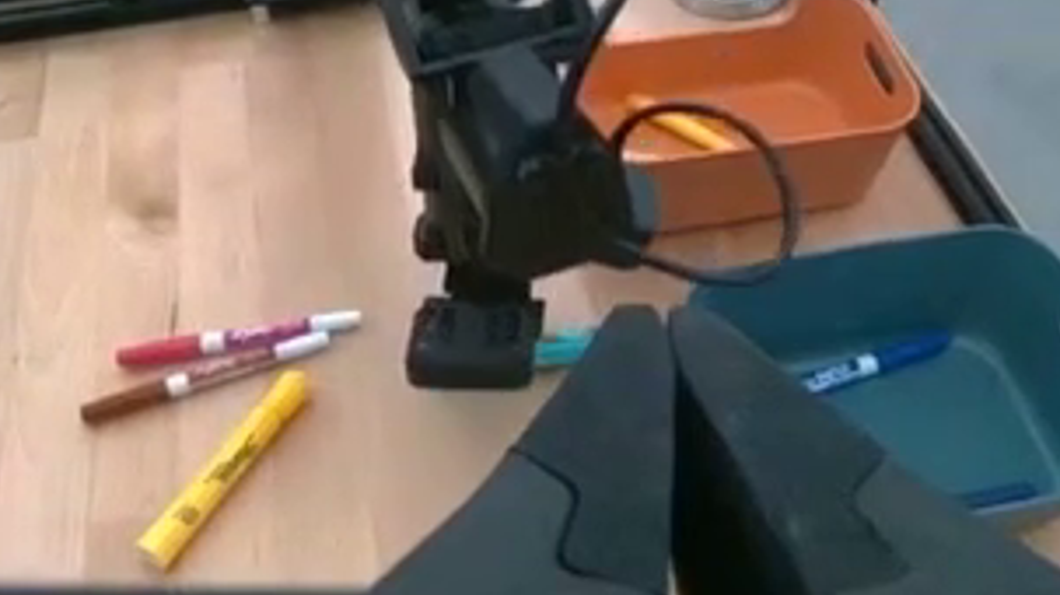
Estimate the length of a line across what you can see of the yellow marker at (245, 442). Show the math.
Physical size ≈ 11.7 cm
Endpoints: (148, 559), (303, 374)
Size in pixels = sqrt((303 - 148)^2 + (559 - 374)^2) = 241 px
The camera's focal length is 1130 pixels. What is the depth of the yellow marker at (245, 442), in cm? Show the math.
Depth = focal length * physical size / size in pixels = 1130 * 11.7 / 241 = 54.9 cm
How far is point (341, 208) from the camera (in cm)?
70.8
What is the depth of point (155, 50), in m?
0.82
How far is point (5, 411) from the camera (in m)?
0.60
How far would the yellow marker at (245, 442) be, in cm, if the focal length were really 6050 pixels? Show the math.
Depth = focal length * physical size / size in pixels = 6050 * 11.7 / 241 = 293.7 cm
